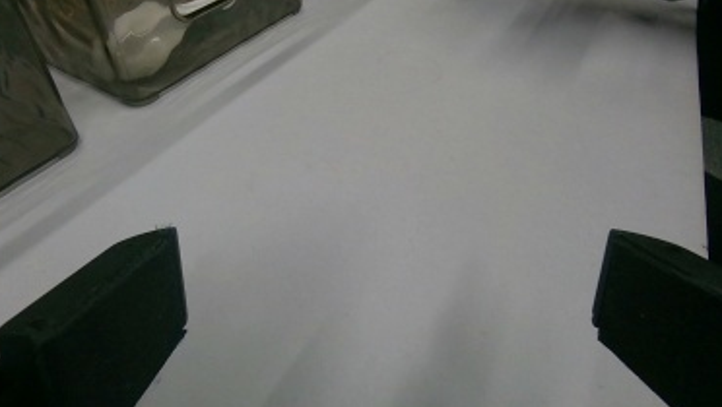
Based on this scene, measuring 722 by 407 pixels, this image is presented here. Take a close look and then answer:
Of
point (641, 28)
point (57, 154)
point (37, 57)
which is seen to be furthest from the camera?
point (641, 28)

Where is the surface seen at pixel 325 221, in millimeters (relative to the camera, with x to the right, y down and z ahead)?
(-15, 8, 173)

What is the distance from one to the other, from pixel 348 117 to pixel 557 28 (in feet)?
0.676

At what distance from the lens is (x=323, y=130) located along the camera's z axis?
0.212m

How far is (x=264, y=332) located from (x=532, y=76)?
0.753 ft

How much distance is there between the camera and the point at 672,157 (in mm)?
229

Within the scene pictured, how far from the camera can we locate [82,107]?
0.669ft

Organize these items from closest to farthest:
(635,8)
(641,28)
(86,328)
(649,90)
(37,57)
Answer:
(86,328) < (37,57) < (649,90) < (641,28) < (635,8)

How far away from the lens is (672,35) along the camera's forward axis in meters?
0.337

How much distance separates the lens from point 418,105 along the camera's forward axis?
0.236 meters

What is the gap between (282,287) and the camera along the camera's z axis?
15.1 cm

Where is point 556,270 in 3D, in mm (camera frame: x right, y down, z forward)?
(78, 27, 169)

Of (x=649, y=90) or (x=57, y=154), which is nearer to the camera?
(x=57, y=154)

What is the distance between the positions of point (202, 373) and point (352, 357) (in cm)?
4.7

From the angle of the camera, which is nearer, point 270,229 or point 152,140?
point 270,229

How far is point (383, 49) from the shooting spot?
0.897 ft

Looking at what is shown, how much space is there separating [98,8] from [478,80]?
20.0cm

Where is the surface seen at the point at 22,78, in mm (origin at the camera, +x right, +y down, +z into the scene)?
(-125, -46, 152)

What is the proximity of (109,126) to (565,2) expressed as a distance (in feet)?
1.170

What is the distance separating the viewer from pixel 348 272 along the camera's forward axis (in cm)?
15.8

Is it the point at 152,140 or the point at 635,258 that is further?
the point at 152,140

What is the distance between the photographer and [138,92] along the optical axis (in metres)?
0.202

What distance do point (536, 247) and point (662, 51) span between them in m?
0.242
